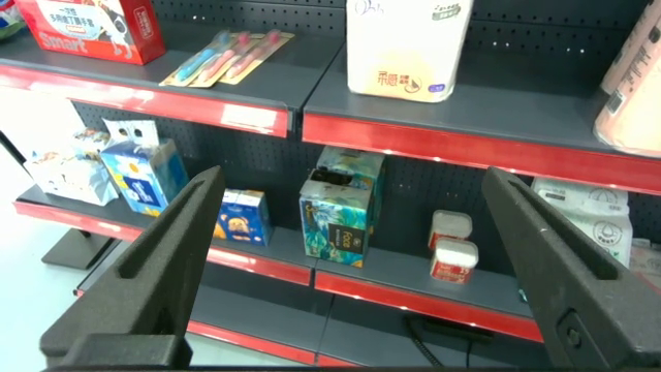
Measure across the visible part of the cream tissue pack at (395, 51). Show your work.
Real size ≈ 15.2 cm
Edge pixels: (348, 51), (461, 51)
Size in pixels = 461 - 348 = 113 px
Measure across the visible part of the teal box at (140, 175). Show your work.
Real size ≈ 15.9 cm
Edge pixels: (120, 188), (178, 154)
Size in pixels = sqrt((178 - 120)^2 + (188 - 154)^2) = 67 px
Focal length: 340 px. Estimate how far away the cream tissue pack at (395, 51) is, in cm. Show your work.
Distance from the camera = focal length * real size / size in pixels = 340 * 15.2 / 113 = 45.7 cm
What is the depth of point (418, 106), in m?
0.486
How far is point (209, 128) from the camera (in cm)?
86.9
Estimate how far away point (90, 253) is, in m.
1.244
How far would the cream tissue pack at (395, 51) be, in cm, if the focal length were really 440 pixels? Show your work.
Distance from the camera = focal length * real size / size in pixels = 440 * 15.2 / 113 = 59.2 cm
